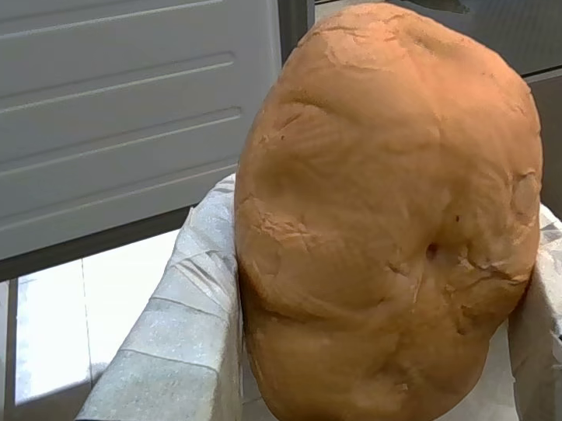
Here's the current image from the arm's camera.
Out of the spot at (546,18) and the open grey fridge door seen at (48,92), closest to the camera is the open grey fridge door seen at (48,92).
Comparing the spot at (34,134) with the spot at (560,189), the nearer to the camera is the spot at (34,134).
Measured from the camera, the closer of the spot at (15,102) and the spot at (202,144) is the spot at (15,102).
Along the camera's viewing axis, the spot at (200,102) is 43.9 cm out.
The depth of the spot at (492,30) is 74.3 cm.
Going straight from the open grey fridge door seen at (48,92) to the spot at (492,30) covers 62.8 cm.
